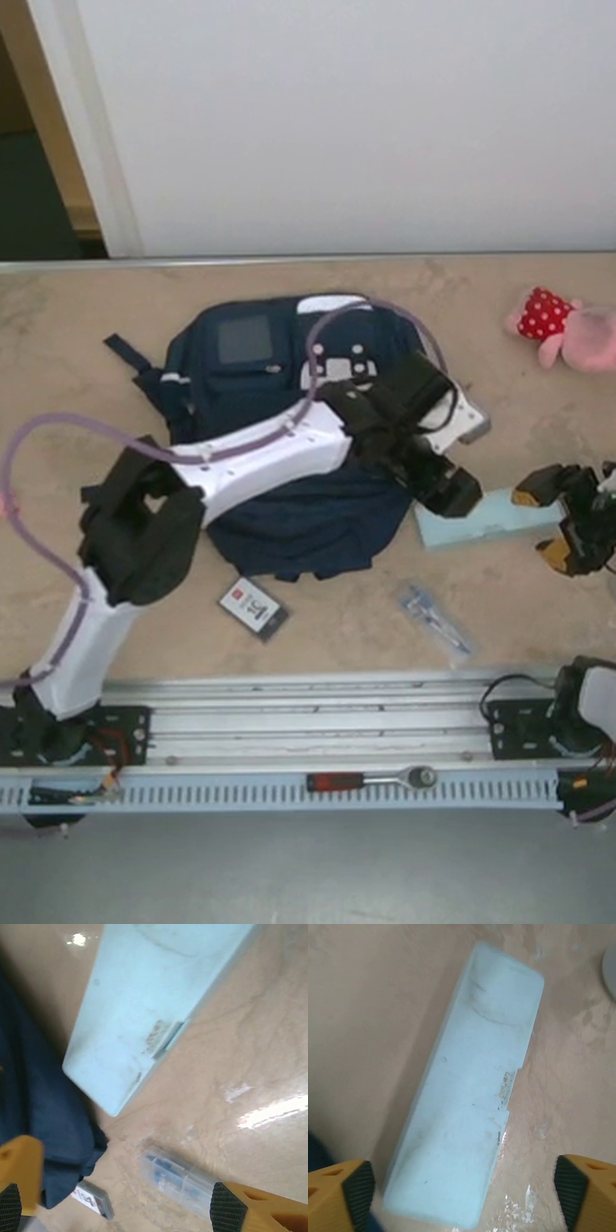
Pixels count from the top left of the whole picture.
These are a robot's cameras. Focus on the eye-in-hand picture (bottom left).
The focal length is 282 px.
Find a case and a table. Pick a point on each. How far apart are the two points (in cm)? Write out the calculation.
Case: at (162, 1002), depth ≈ 14.5 cm
Table: at (116, 1222), depth ≈ 42.6 cm
Difference in the image plane ≈ 24.3 cm
Depth difference = 42.6 - 14.5 = 28.1 cm
Total distance = sqrt(difference in the image plane^2 + depth difference^2) = sqrt(24.3^2 + 28.1^2) = 37.1 cm
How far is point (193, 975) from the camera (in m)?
0.127
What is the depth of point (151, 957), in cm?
13.5
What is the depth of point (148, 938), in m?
0.130
